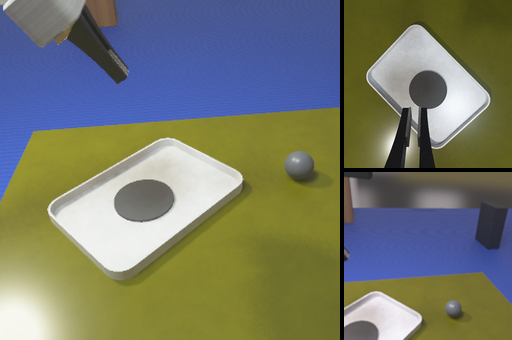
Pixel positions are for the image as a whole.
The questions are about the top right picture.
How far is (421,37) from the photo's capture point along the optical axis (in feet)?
1.08

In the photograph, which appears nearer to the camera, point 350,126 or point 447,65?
point 447,65

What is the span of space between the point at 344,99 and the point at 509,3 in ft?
1.47

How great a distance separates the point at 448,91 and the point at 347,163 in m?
0.32

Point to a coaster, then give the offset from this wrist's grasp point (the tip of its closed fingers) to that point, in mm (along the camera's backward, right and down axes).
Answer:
(428, 90), offset (-192, 13, -14)

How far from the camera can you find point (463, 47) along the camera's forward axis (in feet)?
1.07

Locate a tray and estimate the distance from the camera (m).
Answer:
(417, 60), 0.334 m

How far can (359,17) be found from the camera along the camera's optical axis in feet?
1.12

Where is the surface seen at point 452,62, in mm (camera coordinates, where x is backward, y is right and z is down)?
(-328, 57, -50)

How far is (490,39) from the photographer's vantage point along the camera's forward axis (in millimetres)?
322

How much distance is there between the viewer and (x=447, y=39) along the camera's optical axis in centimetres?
32.9

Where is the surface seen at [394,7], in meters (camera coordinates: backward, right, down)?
(-0.333, -0.080, -0.181)

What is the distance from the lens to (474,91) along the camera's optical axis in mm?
329

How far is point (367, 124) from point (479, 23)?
0.36 metres

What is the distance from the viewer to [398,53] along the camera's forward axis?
0.34 meters

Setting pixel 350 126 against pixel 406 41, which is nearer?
pixel 406 41

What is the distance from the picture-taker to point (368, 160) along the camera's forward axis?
36.2 cm

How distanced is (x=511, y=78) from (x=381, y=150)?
356 millimetres
